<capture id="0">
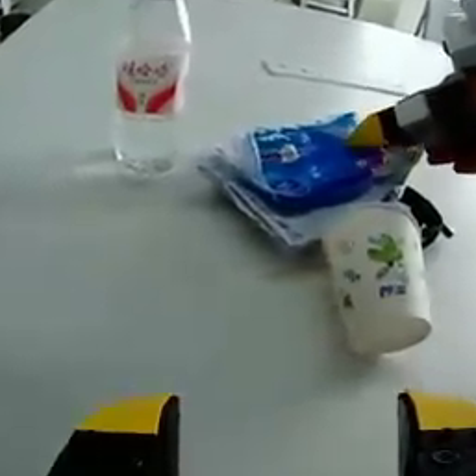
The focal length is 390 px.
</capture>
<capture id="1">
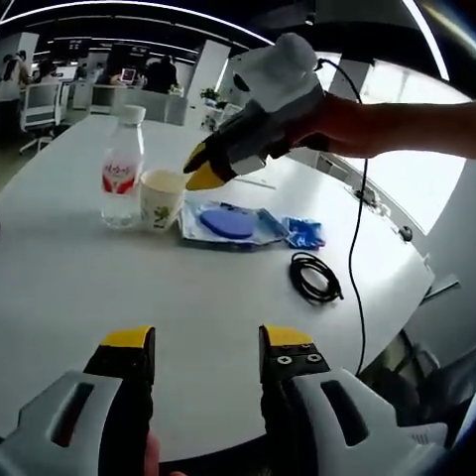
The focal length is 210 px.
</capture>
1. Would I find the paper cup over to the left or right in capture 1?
Left
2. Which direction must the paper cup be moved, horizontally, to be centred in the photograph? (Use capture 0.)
Left
